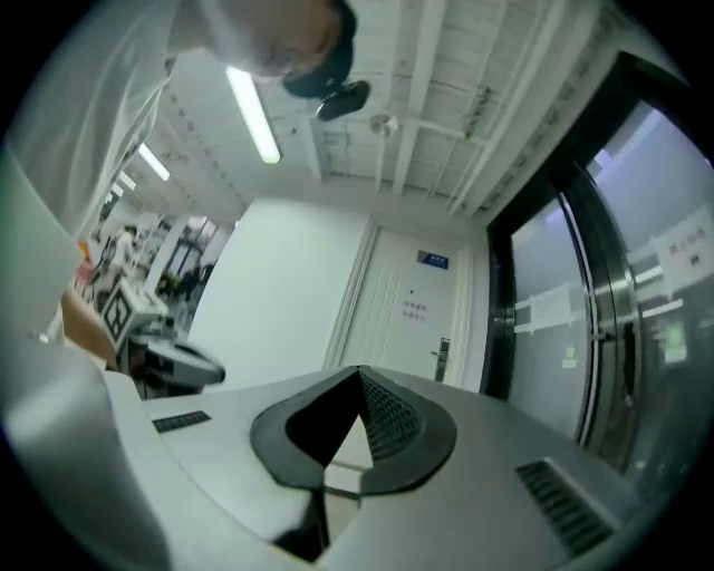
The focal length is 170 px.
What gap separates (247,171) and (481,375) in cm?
314.3

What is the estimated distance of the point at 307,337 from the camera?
1176 millimetres

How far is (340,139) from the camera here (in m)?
1.27

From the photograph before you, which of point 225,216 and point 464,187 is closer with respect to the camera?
point 464,187

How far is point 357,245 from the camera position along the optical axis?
137.8 cm

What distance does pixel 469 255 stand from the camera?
4.306 ft

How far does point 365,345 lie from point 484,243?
1.44 m

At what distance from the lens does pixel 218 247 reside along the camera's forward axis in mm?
2467

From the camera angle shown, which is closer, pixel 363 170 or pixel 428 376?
pixel 428 376

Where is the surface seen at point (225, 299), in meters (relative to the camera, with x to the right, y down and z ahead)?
(-1.176, 0.124, 1.278)

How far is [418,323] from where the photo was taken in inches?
48.03

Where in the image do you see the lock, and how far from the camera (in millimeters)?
(443, 360), 1123 millimeters

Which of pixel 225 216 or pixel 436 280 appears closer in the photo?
pixel 436 280

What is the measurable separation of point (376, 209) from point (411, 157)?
0.55 metres

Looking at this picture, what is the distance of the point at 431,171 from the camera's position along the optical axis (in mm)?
1332

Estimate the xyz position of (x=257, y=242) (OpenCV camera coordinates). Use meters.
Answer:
(-0.949, -0.407, 1.429)

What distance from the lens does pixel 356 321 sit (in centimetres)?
124.6

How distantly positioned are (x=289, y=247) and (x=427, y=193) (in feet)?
4.81
